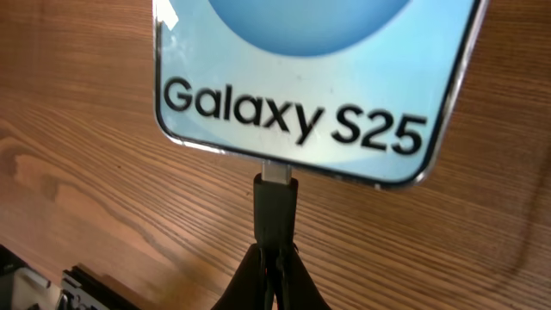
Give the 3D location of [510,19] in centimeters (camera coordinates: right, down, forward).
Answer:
(17.1, -9.7, 20.0)

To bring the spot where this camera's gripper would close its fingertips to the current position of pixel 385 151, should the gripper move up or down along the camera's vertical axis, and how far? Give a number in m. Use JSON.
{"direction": "up", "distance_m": 0.035}

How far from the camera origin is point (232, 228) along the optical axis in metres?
0.309

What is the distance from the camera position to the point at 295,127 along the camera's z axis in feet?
0.214

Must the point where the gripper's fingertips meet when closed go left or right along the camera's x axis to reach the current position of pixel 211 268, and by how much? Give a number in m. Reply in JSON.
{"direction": "left", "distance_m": 0.071}

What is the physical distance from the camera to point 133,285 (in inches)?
15.06

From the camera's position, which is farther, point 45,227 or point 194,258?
point 45,227

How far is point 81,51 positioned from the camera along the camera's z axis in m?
0.396

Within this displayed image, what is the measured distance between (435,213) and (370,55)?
0.215 metres

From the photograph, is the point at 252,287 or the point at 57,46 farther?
the point at 57,46

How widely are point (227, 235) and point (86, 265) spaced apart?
0.886 ft

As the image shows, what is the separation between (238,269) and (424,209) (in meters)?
0.208

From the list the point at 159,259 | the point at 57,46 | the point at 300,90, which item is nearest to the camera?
the point at 300,90

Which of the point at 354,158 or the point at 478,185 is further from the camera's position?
the point at 478,185

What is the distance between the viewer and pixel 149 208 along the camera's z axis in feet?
1.178

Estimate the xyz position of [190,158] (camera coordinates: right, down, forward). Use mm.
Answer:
(-96, 6, 327)

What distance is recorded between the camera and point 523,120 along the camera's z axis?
0.658ft

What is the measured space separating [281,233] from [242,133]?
34mm

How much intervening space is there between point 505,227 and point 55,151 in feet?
1.861

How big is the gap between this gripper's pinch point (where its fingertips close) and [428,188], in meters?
0.185

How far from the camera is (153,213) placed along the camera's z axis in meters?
0.357

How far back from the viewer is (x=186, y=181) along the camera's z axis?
1.088 ft

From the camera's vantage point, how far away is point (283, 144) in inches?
2.66

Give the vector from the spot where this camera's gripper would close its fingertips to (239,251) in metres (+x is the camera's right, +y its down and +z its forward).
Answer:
(-0.036, 0.072, 0.213)

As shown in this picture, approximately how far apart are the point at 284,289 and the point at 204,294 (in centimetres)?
30.9

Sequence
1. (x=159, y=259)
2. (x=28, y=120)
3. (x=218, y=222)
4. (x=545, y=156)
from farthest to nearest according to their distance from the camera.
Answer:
1. (x=28, y=120)
2. (x=159, y=259)
3. (x=218, y=222)
4. (x=545, y=156)

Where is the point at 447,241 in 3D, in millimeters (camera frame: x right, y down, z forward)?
(142, 71, 225)
